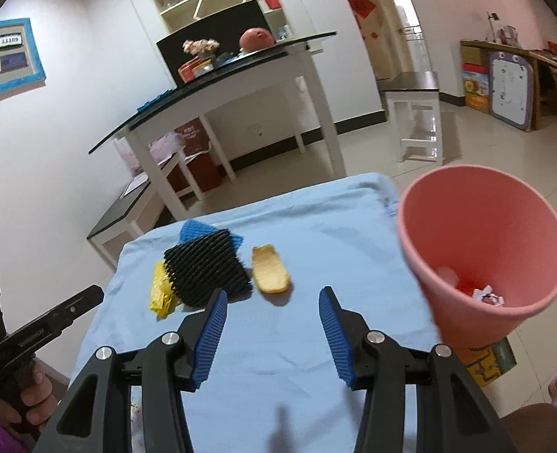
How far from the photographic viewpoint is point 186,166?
1659 millimetres

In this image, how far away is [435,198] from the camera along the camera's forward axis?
257 mm

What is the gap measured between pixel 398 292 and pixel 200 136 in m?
1.769

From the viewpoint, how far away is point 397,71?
2454 millimetres

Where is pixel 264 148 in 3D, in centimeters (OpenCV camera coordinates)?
(-11.4, -64.7, 187.7)

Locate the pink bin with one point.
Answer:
(483, 258)

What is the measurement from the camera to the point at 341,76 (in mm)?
1589

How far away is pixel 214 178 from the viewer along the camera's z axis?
1847mm

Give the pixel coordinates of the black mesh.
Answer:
(207, 273)

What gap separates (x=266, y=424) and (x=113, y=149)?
171.1 centimetres

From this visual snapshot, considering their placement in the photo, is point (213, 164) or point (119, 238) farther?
point (213, 164)

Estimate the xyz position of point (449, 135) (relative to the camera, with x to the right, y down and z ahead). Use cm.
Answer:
(127.7, -69.0, 131.9)

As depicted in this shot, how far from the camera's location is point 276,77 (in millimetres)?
595

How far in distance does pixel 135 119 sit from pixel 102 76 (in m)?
1.350

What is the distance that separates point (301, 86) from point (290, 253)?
1746 millimetres

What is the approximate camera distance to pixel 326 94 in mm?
1676

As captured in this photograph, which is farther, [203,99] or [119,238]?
[119,238]

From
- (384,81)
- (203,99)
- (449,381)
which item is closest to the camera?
(449,381)

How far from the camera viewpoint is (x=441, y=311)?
0.164m
